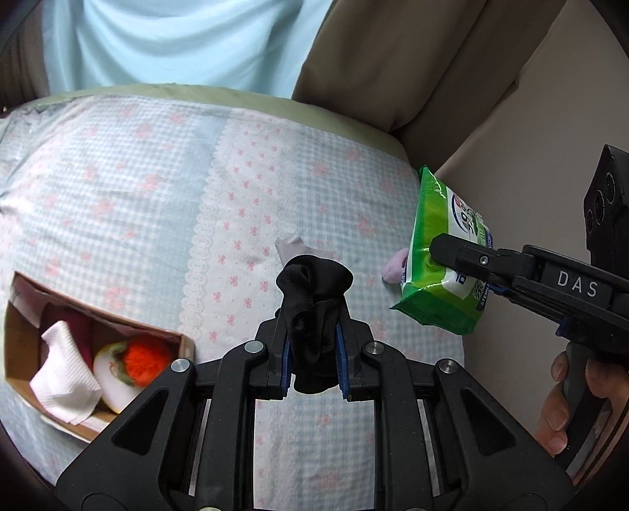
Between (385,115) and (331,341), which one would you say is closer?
(331,341)

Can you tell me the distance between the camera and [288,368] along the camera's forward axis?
76 millimetres

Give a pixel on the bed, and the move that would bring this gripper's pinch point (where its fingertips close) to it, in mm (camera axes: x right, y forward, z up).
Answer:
(118, 220), offset (-343, 190, 70)

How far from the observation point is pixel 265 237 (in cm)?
40.8

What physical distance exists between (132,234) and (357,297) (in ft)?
1.331

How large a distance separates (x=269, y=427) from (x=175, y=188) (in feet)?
1.401

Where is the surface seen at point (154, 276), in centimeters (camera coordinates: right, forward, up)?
(-24.8, 31.3, -5.5)

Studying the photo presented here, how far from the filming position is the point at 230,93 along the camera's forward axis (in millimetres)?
559

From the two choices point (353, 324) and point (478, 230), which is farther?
point (478, 230)

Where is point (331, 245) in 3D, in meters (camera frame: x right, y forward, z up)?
(0.030, 0.443, -0.009)

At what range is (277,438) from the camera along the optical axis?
0.862 feet

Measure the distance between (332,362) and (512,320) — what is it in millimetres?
607

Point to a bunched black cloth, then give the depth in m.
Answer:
(313, 299), 0.104 m

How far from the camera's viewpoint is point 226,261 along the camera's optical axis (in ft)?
1.206

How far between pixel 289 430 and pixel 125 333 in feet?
0.861

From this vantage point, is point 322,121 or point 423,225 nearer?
point 423,225

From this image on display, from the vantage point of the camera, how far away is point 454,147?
687 millimetres

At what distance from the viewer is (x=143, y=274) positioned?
307 mm

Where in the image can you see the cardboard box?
[22, 342]

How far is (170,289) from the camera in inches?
12.45
